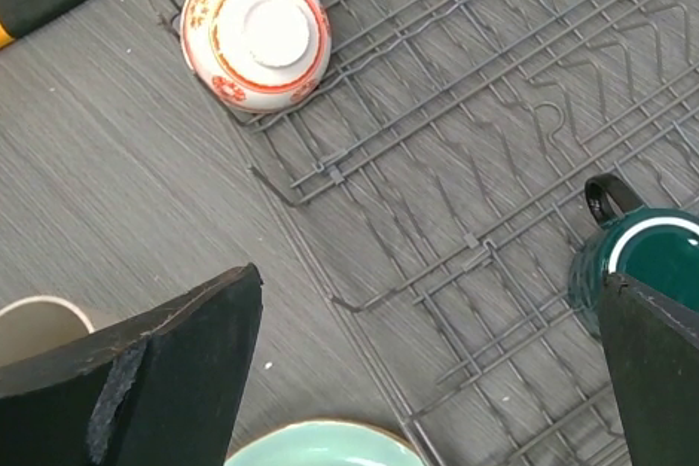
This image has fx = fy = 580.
Swiping the mug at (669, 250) away from the gripper: right or left, from the camera's view?
A: left
B: right
Answer: B: right
If this image were spun half a turn, would the gripper appear left of the mug?
A: yes
B: no
Answer: B: no
